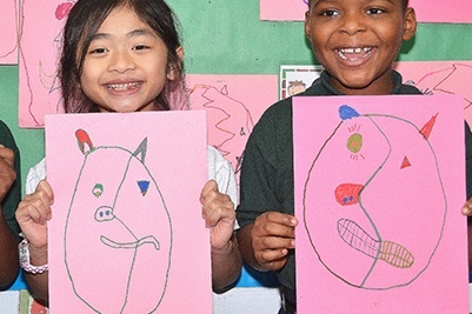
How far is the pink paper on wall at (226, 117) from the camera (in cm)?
180.7
